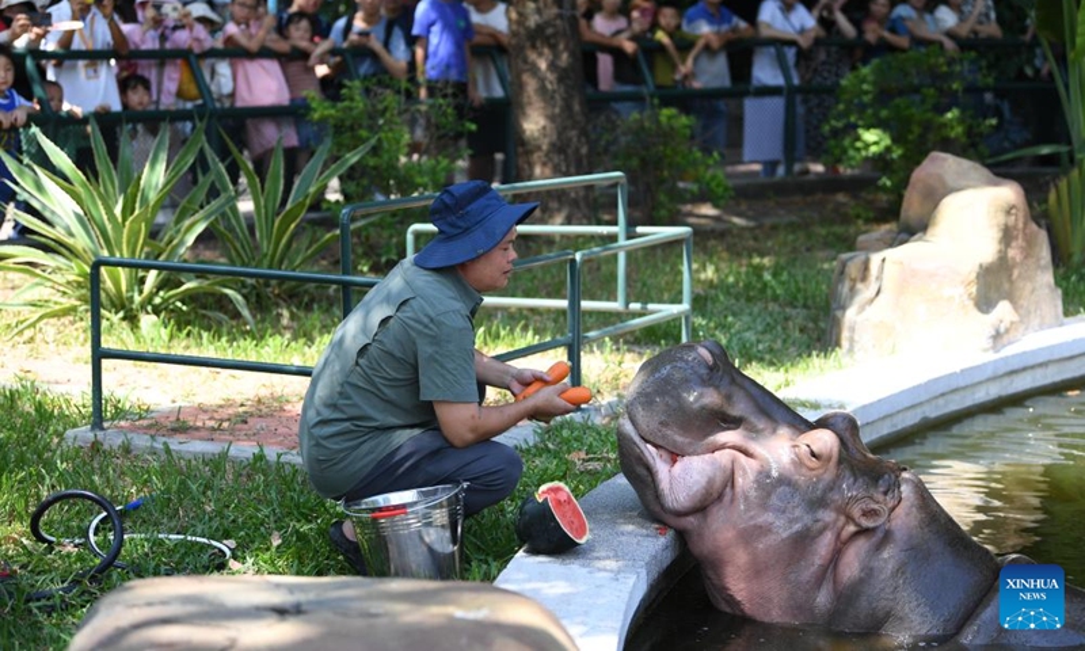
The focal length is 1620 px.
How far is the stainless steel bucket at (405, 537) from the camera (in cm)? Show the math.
Endpoints: (343, 510), (464, 510)
Real size ~ 35.7 cm
Size in the image = 464 - 343 = 121 px
Distance from the camera = focal length * real size / size in the image = 1620 * 35.7 / 121 = 478.0 cm
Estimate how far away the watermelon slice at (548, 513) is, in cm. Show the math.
Endpoints: (515, 524), (589, 524)
Real size ~ 22.7 cm
Size in the image = 589 - 515 = 74 px
Distance from the camera = focal length * real size / size in the image = 1620 * 22.7 / 74 = 496.9 cm
